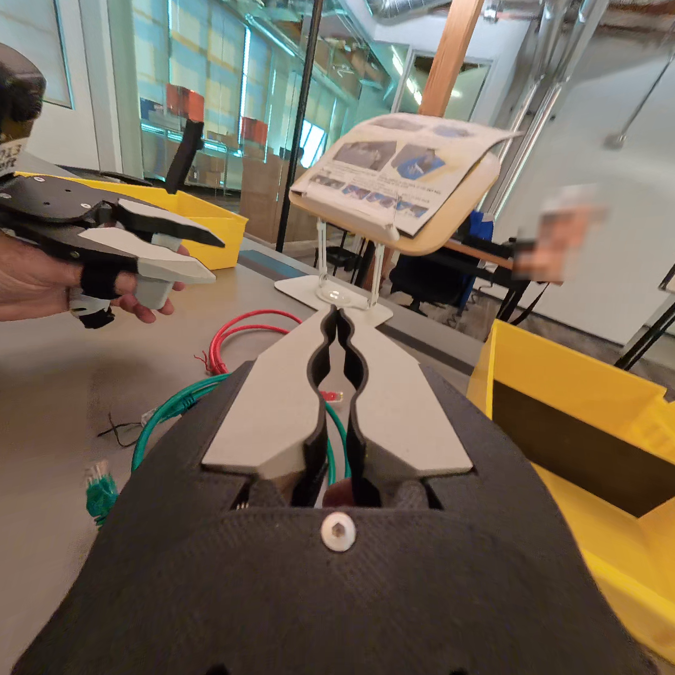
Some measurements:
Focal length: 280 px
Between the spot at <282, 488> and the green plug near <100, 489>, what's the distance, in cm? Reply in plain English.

As the crow flies, the spot at <282, 488> to the green plug near <100, 489> is 15.7 centimeters.

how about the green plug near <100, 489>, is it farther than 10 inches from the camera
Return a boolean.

false

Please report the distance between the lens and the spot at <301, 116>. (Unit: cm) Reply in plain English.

The spot at <301, 116> is at a depth of 167.2 centimeters.

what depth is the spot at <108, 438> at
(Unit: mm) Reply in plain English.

The distance from the camera to the spot at <108, 438> is 224 millimeters.

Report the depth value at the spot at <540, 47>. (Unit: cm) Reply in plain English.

Relative to the camera, the spot at <540, 47> sits at a depth of 267.3 centimeters.

